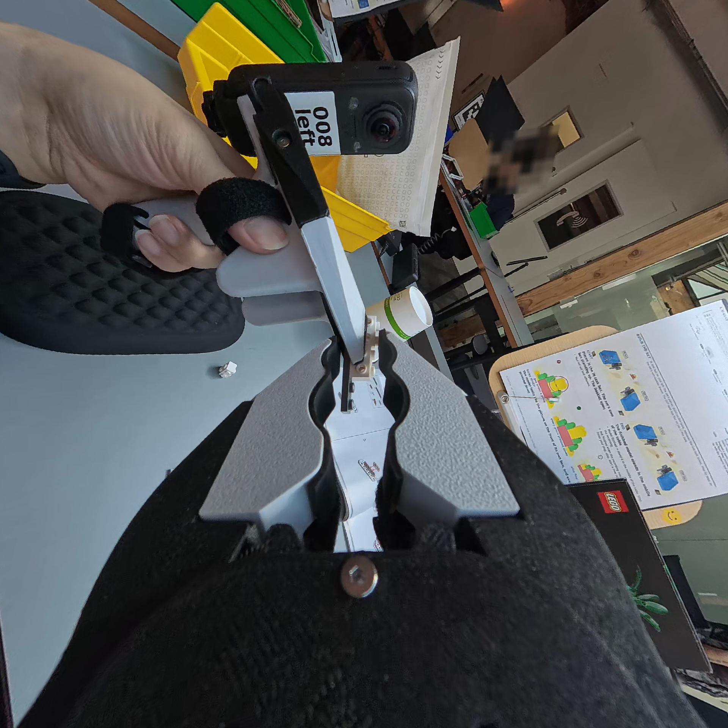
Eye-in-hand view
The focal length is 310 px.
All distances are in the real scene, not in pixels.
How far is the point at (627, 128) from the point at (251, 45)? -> Approx. 511cm
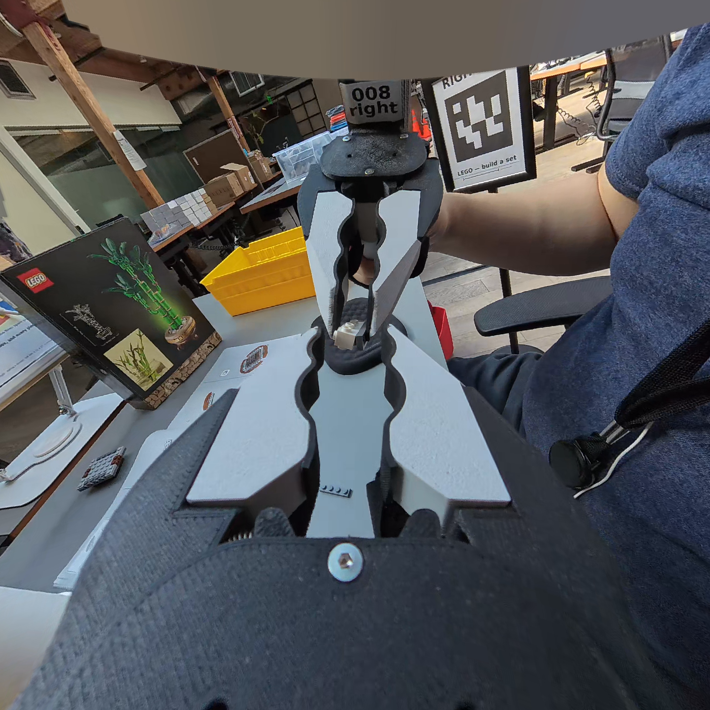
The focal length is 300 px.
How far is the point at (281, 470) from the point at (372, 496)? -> Approx. 22cm
